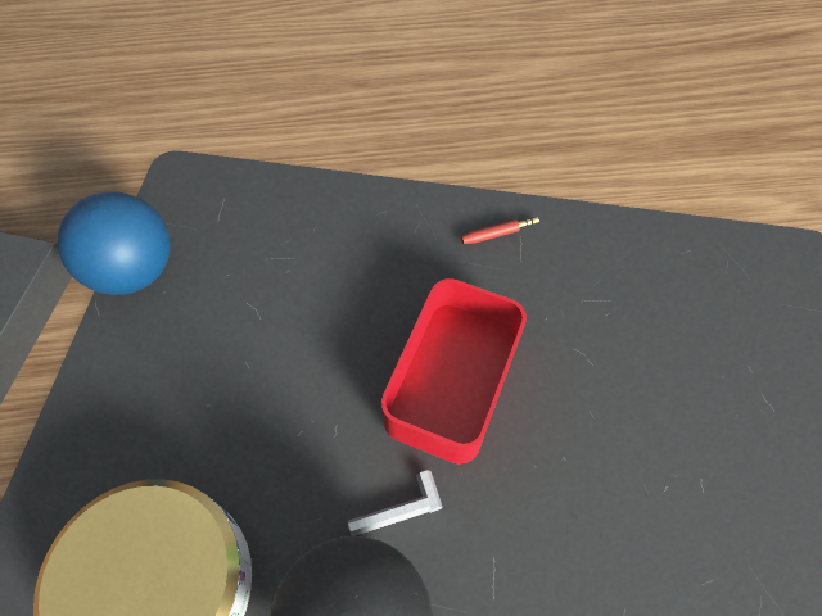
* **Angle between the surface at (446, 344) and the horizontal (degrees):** 0
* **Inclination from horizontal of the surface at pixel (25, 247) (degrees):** 0
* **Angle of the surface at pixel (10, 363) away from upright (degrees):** 0
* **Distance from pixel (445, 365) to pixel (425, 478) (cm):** 6
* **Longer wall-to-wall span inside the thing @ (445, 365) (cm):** 8
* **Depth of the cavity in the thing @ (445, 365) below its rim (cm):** 3
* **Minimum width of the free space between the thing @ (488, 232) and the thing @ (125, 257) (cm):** 17
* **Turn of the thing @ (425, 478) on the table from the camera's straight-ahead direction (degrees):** 71
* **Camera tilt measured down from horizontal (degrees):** 62
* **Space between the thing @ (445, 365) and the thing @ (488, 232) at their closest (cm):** 4
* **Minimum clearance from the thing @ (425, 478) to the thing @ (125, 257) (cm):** 17
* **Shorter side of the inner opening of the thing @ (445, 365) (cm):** 5
